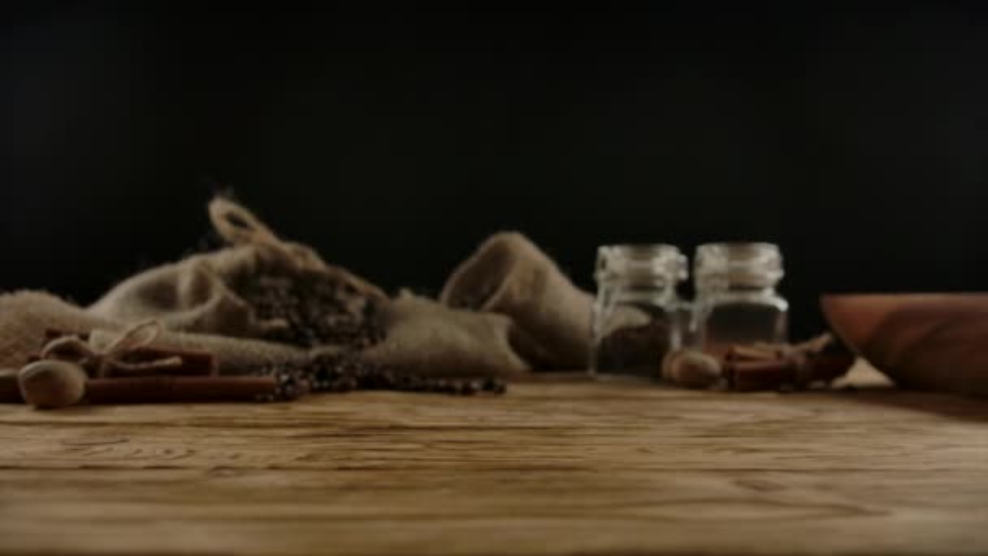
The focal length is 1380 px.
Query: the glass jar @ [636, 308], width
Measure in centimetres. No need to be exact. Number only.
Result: 4
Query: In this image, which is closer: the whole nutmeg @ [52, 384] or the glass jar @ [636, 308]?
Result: whole nutmeg
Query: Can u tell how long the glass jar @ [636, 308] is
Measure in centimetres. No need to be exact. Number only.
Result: 6
